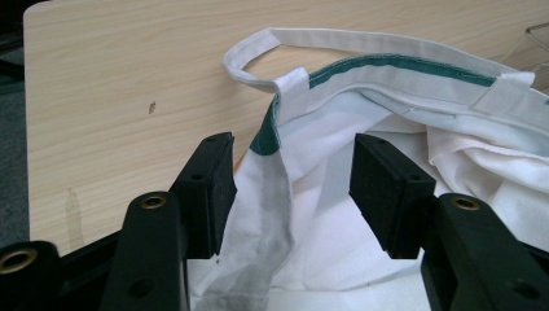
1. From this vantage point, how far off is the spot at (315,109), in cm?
20
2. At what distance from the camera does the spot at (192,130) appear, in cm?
28
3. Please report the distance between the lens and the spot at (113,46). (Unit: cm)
33
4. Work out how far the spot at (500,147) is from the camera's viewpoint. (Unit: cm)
23
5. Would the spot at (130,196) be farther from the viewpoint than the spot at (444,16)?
no
